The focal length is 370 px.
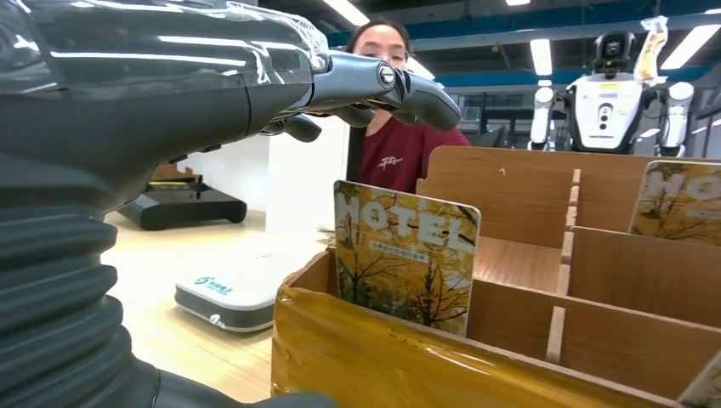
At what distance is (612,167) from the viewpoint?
211mm

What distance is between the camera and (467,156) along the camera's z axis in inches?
9.87

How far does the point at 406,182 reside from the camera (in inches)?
35.55

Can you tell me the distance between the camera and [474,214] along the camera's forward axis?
0.359ft

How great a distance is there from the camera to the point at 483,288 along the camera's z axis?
131 millimetres
